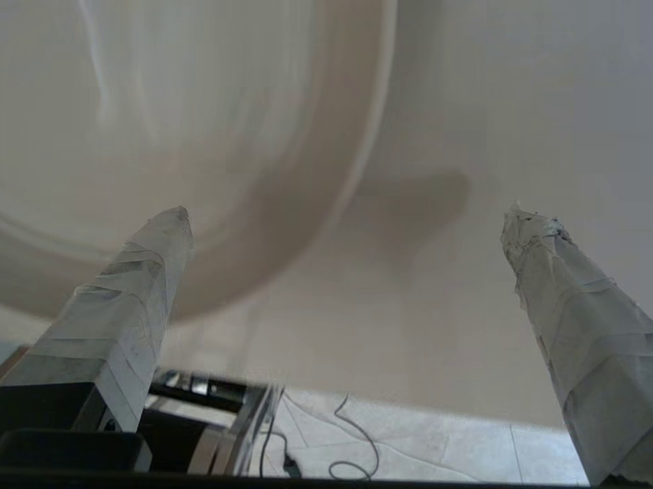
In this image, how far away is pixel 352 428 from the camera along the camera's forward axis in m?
1.598

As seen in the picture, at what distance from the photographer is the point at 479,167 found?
0.461 ft

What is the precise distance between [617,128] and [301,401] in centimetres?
156.9

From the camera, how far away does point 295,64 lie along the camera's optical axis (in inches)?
5.08

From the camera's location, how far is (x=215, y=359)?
0.654 feet

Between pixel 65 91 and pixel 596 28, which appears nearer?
pixel 596 28

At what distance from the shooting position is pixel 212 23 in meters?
0.127

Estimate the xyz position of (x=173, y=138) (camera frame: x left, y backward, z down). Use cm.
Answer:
(5.2, -14.6, -3.6)

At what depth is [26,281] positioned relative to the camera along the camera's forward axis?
167 mm

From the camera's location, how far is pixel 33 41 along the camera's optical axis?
0.136m

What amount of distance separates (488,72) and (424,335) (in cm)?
10.0

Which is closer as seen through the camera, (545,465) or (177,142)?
(177,142)

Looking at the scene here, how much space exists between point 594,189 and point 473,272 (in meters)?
0.046

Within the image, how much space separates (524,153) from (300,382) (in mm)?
132

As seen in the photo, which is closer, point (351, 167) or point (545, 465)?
point (351, 167)

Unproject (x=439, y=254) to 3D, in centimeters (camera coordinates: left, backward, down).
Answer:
(-4.0, -15.8, 0.4)

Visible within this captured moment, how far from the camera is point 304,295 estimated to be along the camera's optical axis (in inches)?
6.87

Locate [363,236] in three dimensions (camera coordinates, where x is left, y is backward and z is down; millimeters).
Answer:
(-13, -158, -3)

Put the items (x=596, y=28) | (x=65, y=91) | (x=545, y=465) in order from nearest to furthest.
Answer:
1. (x=596, y=28)
2. (x=65, y=91)
3. (x=545, y=465)

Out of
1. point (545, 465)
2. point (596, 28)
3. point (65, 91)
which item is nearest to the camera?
point (596, 28)

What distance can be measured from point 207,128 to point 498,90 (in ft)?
0.298

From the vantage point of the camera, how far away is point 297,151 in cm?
14.3

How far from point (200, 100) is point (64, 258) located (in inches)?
3.61
